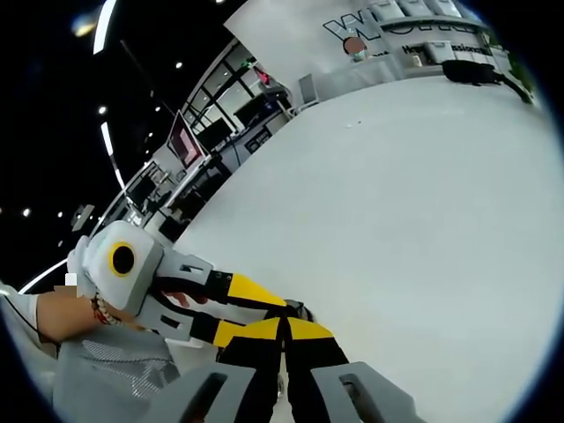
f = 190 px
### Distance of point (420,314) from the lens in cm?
about 9.4 cm

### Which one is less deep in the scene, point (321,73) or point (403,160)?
point (403,160)

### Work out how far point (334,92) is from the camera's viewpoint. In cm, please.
about 144.7 cm

